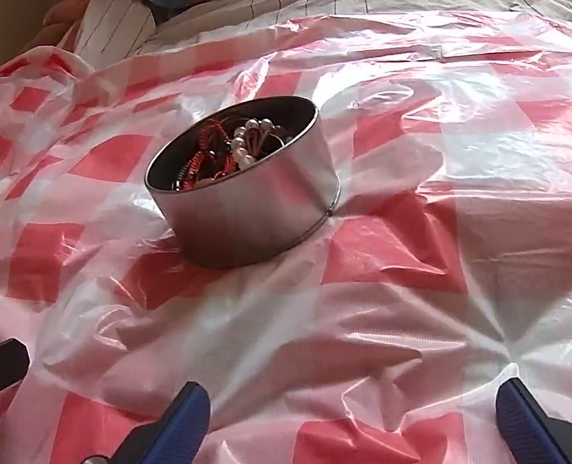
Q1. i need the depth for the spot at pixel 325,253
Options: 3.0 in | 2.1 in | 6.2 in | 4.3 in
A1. 6.2 in

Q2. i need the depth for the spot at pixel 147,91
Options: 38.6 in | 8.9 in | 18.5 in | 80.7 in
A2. 18.5 in

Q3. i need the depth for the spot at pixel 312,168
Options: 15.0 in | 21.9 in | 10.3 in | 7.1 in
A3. 7.1 in

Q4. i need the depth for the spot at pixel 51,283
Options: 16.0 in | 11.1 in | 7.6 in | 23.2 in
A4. 7.6 in

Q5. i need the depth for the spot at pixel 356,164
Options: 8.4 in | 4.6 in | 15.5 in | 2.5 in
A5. 8.4 in

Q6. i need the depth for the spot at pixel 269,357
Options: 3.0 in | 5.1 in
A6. 5.1 in

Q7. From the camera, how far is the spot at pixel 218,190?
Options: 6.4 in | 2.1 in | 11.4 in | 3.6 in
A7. 6.4 in

